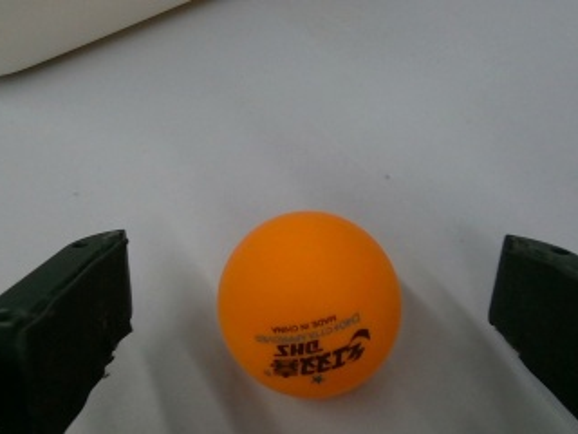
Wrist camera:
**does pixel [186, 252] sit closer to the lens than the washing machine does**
not in frame

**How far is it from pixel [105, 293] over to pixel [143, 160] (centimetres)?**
8.5 cm

